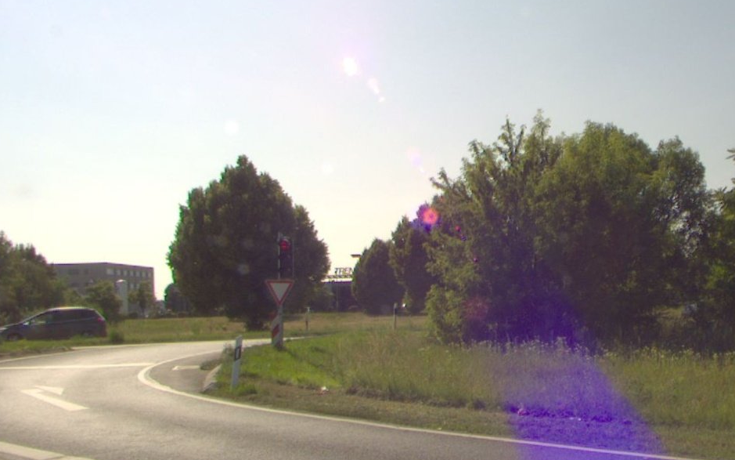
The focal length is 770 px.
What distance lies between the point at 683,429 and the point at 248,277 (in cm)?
4021

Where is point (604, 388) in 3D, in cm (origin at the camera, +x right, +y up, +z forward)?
(382, -243, 1186)

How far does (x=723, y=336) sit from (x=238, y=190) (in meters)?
34.6

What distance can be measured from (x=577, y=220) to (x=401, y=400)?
12561mm

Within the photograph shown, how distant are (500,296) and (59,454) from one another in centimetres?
1672

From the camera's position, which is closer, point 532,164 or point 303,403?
point 303,403

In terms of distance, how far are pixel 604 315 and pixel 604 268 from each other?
1384mm

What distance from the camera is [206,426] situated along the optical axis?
406 inches

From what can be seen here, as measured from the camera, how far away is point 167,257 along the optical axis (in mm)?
50266

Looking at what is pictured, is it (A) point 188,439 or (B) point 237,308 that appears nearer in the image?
(A) point 188,439

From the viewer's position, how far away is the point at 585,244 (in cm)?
2251

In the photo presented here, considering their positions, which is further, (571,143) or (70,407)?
(571,143)

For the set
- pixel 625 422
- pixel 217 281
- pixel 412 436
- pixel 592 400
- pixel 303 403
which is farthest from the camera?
pixel 217 281

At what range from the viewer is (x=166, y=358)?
21.7 m

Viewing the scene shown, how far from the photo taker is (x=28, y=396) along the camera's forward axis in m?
14.2

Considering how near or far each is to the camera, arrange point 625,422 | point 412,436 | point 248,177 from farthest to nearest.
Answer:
point 248,177
point 625,422
point 412,436

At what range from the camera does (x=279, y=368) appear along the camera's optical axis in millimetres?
17646

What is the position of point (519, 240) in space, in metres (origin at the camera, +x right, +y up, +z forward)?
(4.72, -0.28, 23.49)

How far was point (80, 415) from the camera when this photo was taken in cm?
1175

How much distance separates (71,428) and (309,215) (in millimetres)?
41943

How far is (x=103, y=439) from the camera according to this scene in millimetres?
9522

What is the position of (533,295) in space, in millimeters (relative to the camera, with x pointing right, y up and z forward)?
(5027, -1895, 22817)

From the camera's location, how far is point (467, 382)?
12.8 metres
